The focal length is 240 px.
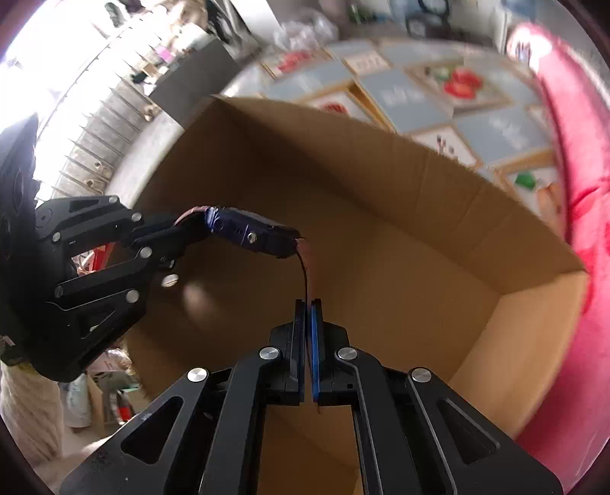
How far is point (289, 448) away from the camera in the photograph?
13.7cm

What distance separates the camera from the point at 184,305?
21.8cm

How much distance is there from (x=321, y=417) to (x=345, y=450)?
41mm

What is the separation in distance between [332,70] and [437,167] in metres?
0.275

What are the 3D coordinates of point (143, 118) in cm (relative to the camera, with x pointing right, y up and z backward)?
(-165.2, 131.0, -158.0)

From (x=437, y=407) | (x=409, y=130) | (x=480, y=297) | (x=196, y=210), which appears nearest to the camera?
(x=437, y=407)

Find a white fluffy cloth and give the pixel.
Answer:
[23, 411]

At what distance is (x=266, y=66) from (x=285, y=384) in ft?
1.483

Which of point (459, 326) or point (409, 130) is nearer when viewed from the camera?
point (459, 326)

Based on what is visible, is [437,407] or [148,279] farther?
[148,279]

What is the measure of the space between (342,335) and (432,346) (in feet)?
0.338

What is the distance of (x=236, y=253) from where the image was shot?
0.217 m

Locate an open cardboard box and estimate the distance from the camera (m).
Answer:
[381,190], 0.150 m

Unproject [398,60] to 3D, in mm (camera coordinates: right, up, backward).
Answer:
(125, 271, -232)

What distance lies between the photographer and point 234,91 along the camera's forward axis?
31.6 centimetres

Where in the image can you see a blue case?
(244,230)

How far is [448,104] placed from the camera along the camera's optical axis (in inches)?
7.62

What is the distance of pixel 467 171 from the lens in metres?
0.083

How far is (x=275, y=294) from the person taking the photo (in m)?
0.196

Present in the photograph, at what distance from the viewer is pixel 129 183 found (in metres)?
1.283
